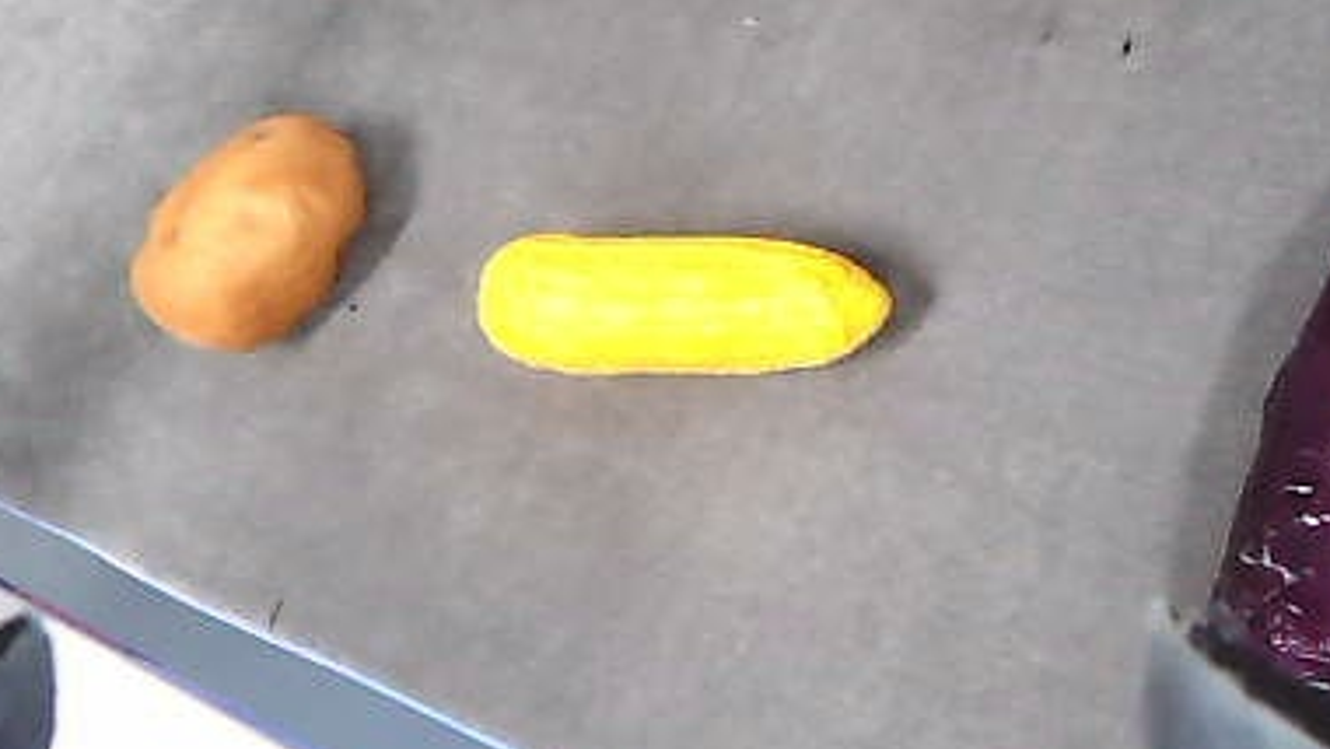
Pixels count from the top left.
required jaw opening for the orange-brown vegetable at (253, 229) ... 6.7 cm
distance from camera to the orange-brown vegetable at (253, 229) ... 54.0 cm
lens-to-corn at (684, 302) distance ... 45.8 cm
